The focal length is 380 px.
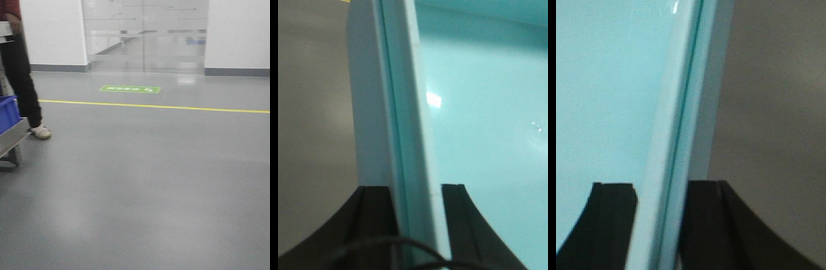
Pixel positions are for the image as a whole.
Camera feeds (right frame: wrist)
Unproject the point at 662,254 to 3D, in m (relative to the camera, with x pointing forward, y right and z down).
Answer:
(0.088, -0.007, 0.027)

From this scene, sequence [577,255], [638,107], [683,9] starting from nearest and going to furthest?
[577,255]
[683,9]
[638,107]

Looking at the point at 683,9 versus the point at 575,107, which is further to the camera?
the point at 575,107

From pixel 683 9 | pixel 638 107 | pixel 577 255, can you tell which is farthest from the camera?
pixel 638 107

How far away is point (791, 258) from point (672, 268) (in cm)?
2.6

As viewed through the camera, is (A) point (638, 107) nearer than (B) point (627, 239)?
No

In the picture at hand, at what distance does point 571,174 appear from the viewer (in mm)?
198

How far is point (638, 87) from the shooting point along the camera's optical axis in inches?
7.71

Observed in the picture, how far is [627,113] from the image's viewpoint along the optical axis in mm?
193

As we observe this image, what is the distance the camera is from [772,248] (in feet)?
0.28

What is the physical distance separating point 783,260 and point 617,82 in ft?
0.46

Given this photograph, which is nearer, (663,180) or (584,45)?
(663,180)

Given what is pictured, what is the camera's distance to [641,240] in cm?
9.9

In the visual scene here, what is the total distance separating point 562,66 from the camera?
20.0 centimetres

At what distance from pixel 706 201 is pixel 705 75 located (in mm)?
52

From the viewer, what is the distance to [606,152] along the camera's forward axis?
19.6 cm

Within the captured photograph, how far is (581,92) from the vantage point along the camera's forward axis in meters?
0.20

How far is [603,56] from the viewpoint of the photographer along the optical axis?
0.652 feet

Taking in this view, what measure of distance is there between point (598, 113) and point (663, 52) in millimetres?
48

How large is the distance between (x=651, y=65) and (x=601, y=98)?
0.03 metres

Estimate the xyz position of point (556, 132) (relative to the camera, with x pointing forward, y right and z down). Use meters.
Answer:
(0.198, -0.072, -0.001)

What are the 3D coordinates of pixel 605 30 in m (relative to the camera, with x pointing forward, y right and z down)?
(0.200, -0.047, -0.057)

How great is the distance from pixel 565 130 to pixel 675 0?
0.09 metres
